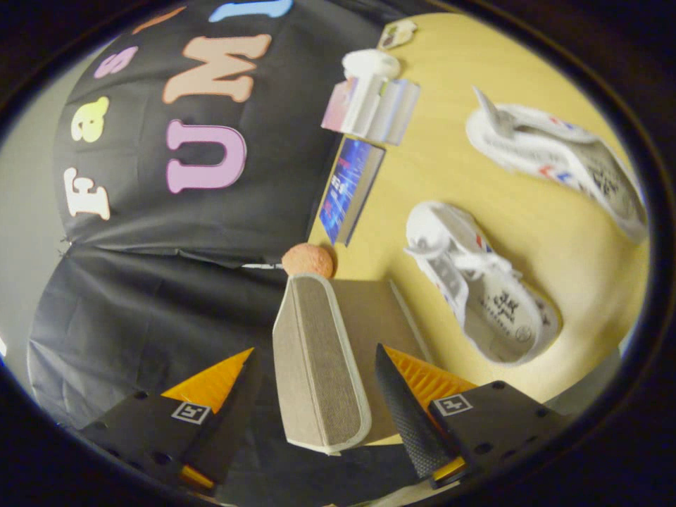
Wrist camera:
In this photo, of the blue book seen at (350, 189) and the orange ball seen at (308, 261), the more distant one is the orange ball.
Comparing how far the spot at pixel (251, 139) and the storage box seen at (376, 310) are from the camera, the farther is the spot at pixel (251, 139).
In this image, the depth of the yellow table seen at (425, 175) is roughly 13 inches.
Between the spot at pixel (451, 212) and the spot at pixel (244, 212), the more distant from the lens is the spot at pixel (244, 212).
